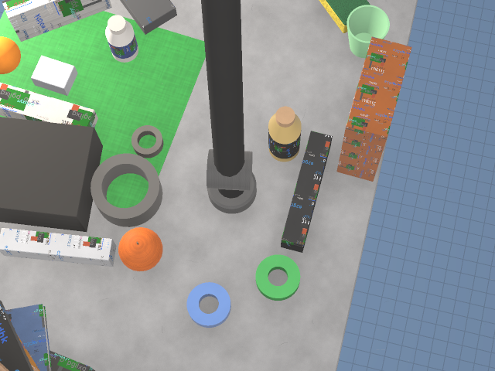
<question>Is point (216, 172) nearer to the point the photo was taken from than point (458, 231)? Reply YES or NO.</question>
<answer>YES</answer>
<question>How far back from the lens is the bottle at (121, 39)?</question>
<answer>1.59 m</answer>
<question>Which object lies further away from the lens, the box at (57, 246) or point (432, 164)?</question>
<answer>point (432, 164)</answer>
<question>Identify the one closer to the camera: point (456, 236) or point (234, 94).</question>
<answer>point (234, 94)</answer>
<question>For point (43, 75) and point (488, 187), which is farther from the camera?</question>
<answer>point (488, 187)</answer>
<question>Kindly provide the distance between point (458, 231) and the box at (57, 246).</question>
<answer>1.25 m</answer>
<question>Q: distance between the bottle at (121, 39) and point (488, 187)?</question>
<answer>1.24 m</answer>
